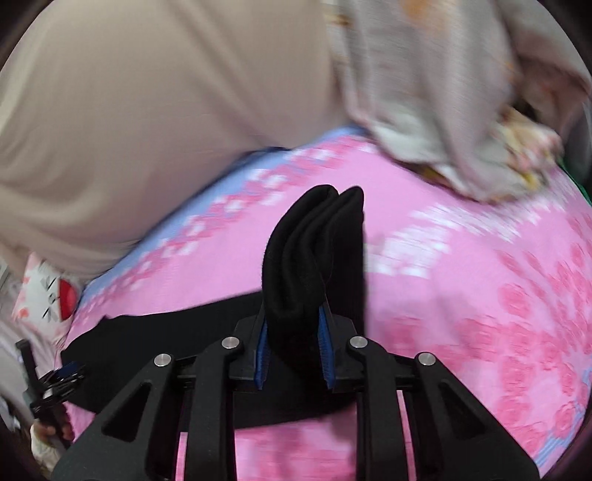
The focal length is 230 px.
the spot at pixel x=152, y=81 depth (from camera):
270 mm.
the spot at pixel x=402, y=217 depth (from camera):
223 mm.
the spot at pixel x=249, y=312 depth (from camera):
221 mm.
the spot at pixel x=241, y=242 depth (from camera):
318 mm.
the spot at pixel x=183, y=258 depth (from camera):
373 mm.
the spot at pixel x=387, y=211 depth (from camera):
237 mm.
